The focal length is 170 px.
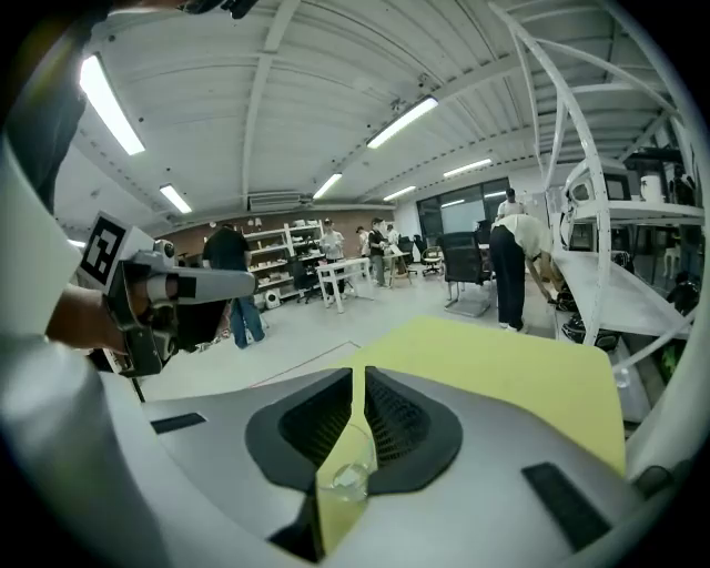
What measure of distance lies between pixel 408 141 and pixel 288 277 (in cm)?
405.3

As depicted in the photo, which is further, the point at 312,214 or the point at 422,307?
the point at 312,214

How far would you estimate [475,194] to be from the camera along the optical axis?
157.33 inches

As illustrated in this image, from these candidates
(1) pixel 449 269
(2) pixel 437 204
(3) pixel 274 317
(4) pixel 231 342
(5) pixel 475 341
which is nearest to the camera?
(5) pixel 475 341

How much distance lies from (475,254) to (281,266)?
4.242 metres

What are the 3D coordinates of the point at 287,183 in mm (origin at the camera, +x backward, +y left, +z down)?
(-3384, 1595, -2376)

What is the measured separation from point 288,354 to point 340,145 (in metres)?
3.345

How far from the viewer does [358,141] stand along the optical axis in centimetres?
240.4

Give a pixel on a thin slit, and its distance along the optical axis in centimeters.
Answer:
(359,372), 38.9 centimeters

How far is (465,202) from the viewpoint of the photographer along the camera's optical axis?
4292 millimetres

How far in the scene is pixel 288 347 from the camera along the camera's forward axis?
1845 mm

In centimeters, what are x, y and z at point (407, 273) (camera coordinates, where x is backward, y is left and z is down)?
(-353.5, -110.2, -26.9)

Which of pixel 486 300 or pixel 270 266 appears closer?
pixel 486 300

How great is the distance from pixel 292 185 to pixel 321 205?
1.211 meters

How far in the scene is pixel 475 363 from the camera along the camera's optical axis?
12.74 inches

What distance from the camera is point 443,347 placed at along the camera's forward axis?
0.412 metres

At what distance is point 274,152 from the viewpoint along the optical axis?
218.9 centimetres

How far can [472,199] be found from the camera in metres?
4.118

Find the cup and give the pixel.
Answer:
[338, 479]
